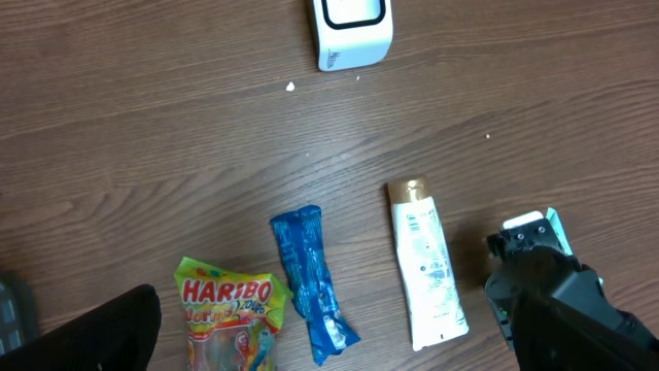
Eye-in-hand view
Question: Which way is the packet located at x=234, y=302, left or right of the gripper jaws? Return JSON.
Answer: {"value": "left"}

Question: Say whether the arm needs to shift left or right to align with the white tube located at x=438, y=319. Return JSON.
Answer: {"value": "right"}

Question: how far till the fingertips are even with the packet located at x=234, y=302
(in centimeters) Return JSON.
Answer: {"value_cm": 20.0}

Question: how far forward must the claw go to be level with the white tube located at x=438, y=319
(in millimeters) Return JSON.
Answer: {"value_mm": 227}

